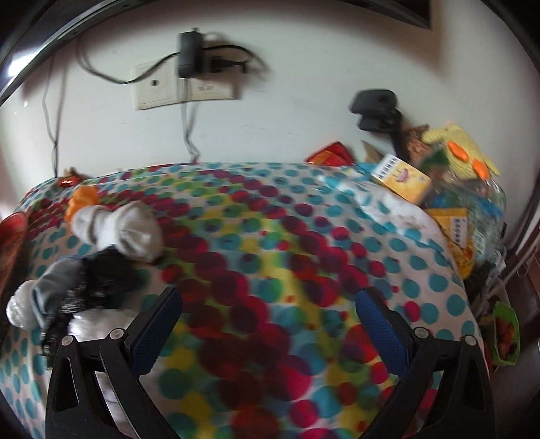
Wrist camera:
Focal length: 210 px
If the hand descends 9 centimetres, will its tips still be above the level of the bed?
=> no
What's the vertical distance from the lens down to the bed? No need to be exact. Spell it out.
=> sixteen centimetres
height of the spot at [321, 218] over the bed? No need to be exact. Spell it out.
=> zero centimetres
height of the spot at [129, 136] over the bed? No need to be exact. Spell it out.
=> seven centimetres
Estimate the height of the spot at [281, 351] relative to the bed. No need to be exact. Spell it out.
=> zero centimetres
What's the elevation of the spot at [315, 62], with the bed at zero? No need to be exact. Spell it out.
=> nineteen centimetres
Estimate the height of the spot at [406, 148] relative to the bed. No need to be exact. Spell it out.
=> seven centimetres
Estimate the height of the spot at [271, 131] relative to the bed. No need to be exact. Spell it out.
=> six centimetres
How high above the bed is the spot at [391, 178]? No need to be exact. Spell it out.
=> four centimetres
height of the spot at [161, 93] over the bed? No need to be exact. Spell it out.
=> fourteen centimetres
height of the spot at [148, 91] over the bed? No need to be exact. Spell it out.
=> fifteen centimetres
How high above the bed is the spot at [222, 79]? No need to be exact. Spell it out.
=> fifteen centimetres
